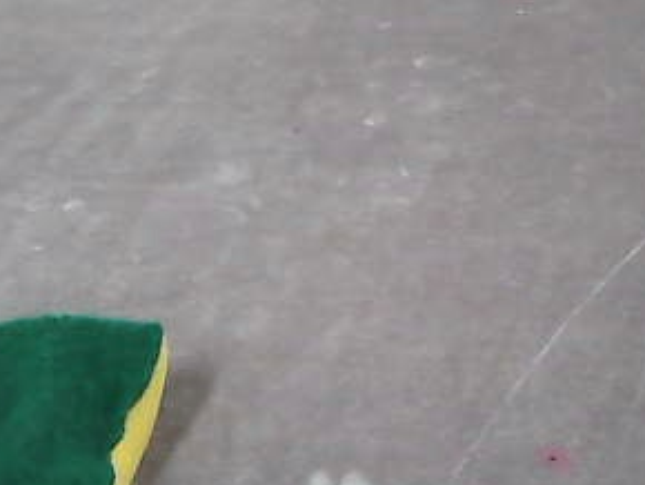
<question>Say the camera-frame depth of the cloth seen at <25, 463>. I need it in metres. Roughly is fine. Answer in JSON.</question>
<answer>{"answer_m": 0.27}</answer>
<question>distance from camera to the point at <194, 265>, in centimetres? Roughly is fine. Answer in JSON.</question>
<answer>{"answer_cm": 42}</answer>
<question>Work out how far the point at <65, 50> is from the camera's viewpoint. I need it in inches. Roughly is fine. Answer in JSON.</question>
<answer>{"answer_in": 27}</answer>
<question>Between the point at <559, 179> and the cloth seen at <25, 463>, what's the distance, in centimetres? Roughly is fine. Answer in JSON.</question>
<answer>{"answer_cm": 28}</answer>
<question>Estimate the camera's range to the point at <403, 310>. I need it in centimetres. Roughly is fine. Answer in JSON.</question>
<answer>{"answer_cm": 38}</answer>
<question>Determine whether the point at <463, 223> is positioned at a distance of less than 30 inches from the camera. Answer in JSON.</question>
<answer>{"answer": true}</answer>
